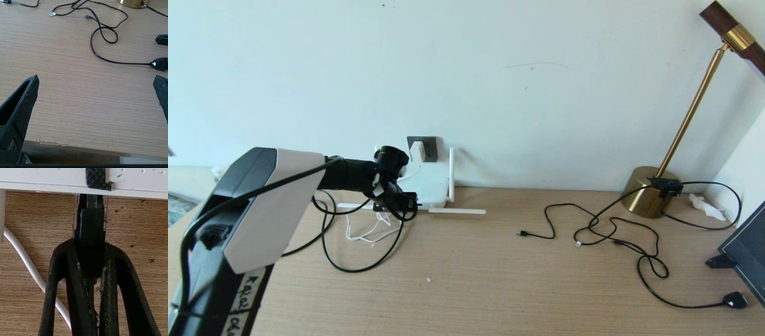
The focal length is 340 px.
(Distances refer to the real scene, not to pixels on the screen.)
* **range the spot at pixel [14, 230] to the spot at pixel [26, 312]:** 3.7 centimetres
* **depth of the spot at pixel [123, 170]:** 10.6 centimetres
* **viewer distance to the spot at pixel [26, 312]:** 14.9 centimetres
